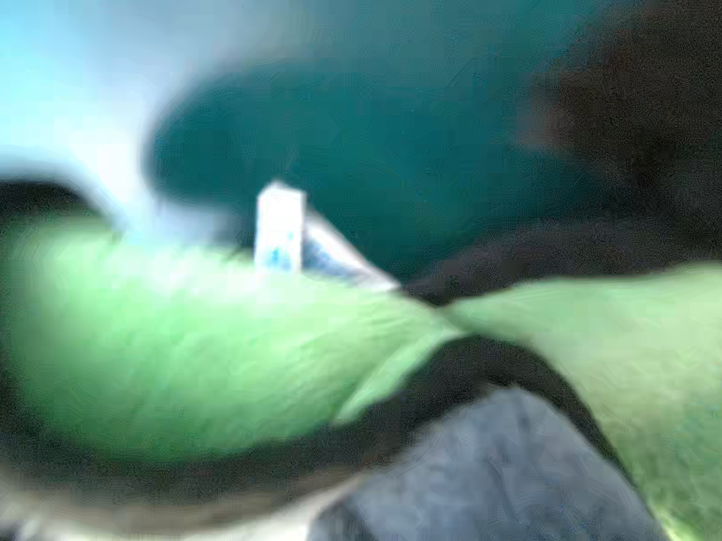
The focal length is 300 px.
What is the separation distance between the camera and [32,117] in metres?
0.082

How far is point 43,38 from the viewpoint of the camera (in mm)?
73

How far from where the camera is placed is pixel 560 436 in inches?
2.55

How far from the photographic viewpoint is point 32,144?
0.279ft

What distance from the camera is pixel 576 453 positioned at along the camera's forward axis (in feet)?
0.209

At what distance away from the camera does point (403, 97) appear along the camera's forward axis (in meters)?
0.068

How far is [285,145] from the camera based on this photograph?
7.5 centimetres

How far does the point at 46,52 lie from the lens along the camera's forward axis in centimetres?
7.5
